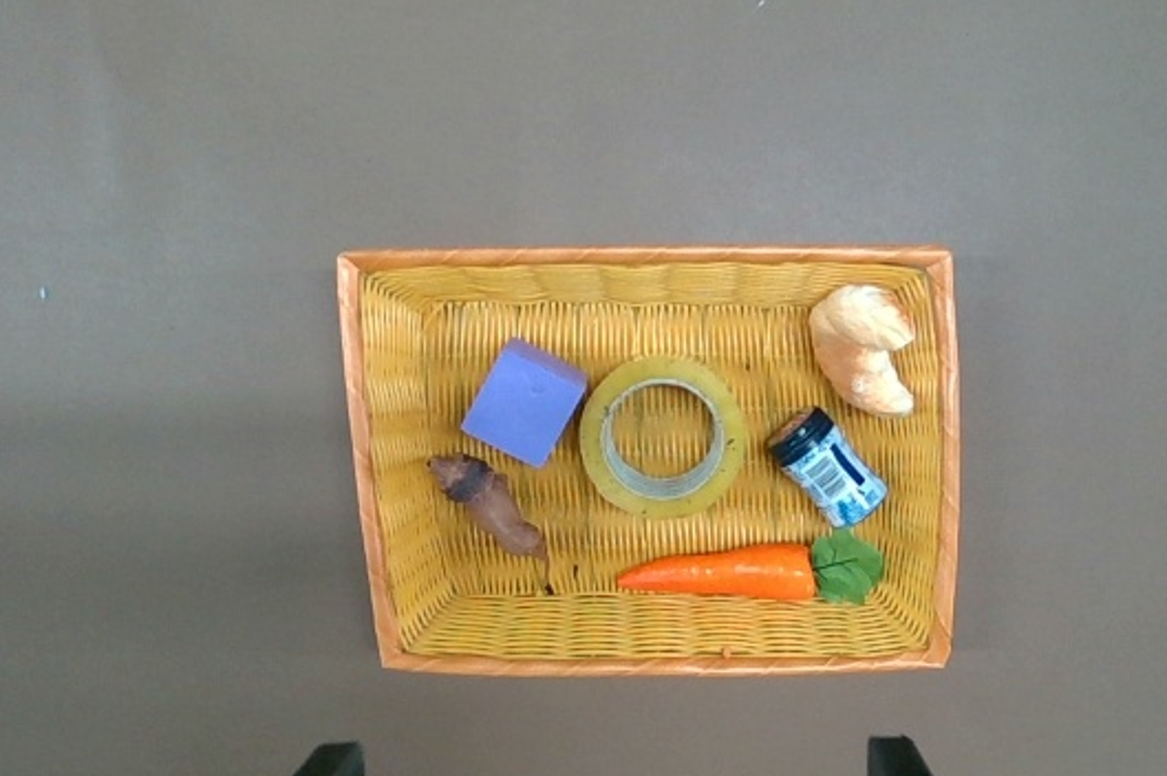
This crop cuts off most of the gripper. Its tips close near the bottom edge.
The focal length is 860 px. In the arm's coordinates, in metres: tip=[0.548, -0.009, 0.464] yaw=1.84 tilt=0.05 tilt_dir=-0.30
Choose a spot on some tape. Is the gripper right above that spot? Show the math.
Tape: pixel (649, 494)
Going straight down, the gripper lands at: (670, 425)
Offset right in the picture ≈ -0.015 m
Offset up in the picture ≈ -0.046 m
Picture right, in the arm's axes = (cos(yaw), sin(yaw)) = (cos(1.84), sin(1.84)) = (-0.266, 0.964)
Picture up, in the arm's axes = (-sin(yaw), cos(yaw)) = (-0.964, -0.266)
Move = offset right * picture right + offset up * picture up = -0.015 * (-0.266, 0.964) + (-0.046) * (-0.964, -0.266) = (0.048, -0.002) m
Goal = tip + move = (0.548, -0.009) + (0.048, -0.002) = (0.596, -0.011) m
Distance to move = sqrt(0.048^2 + (-0.002)^2) = 0.048 m
Lined up (within 0.02 m)? 0.048 >= 0.02, so no
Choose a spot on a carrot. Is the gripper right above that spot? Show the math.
Carrot: pixel (766, 572)
Going straight down, the gripper lands at: (670, 425)
Offset right in the picture ≈ 0.068 m
Offset up in the picture ≈ -0.101 m
Picture right, in the arm's axes = (cos(yaw), sin(yaw)) = (cos(1.84), sin(1.84)) = (-0.266, 0.964)
Picture up, in the arm's axes = (-sin(yaw), cos(yaw)) = (-0.964, -0.266)
Move = offset right * picture right + offset up * picture up = 0.068 * (-0.266, 0.964) + (-0.101) * (-0.964, -0.266) = (0.079, 0.092) m
Goal = tip + move = (0.548, -0.009) + (0.079, 0.092) = (0.627, 0.083) m
Distance to move = sqrt(0.079^2 + 0.092^2) = 0.121 m
Lined up (within 0.02 m)? 0.121 >= 0.02, so no
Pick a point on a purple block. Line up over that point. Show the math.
Purple block: pixel (526, 404)
Going straight down, the gripper lands at: (670, 425)
Offset right in the picture ≈ -0.091 m
Offset up in the picture ≈ 0.024 m
Picture right, in the arm's axes = (cos(yaw), sin(yaw)) = (cos(1.84), sin(1.84)) = (-0.266, 0.964)
Picture up, in the arm's axes = (-sin(yaw), cos(yaw)) = (-0.964, -0.266)
Move = offset right * picture right + offset up * picture up = -0.091 * (-0.266, 0.964) + 0.024 * (-0.964, -0.266) = (0.001, -0.094) m
Goal = tip + move = (0.548, -0.009) + (0.001, -0.094) = (0.549, -0.103) m
Distance to move = sqrt(0.001^2 + (-0.094)^2) = 0.094 m
Lined up to begin with (within 0.02 m)? 0.094 >= 0.02, so no
